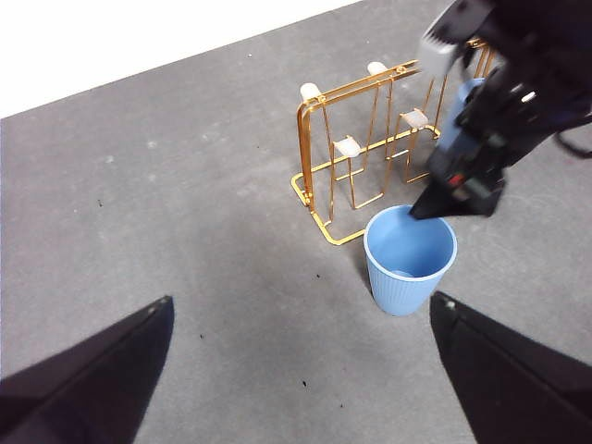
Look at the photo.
(1) Right or left: which way to slide the gripper toward the cup at column 409, row 259?
(A) left
(B) right
Solution: (B) right
(2) What is the forward (approach-axis) distance from the jaw tips to the cup at column 409, row 259?
(A) 23.3 inches
(B) 12.0 inches
(C) 45.0 inches
(D) 86.9 inches
Solution: (B) 12.0 inches
